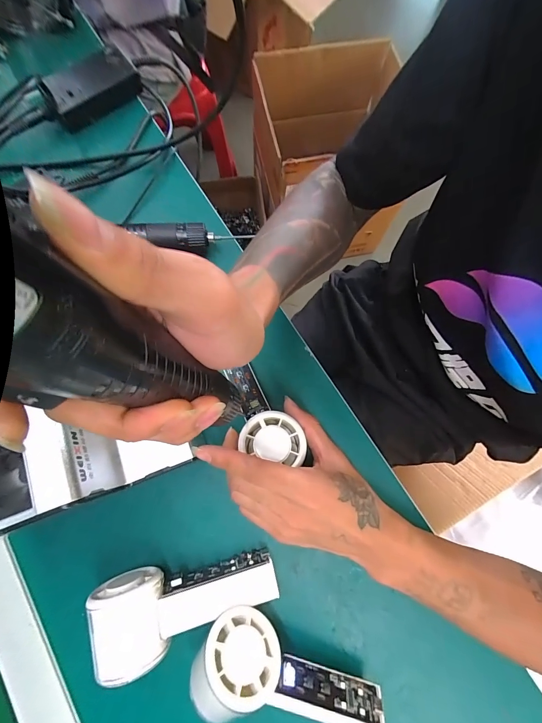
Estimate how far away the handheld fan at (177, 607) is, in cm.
26.7
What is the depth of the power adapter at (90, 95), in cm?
39.6
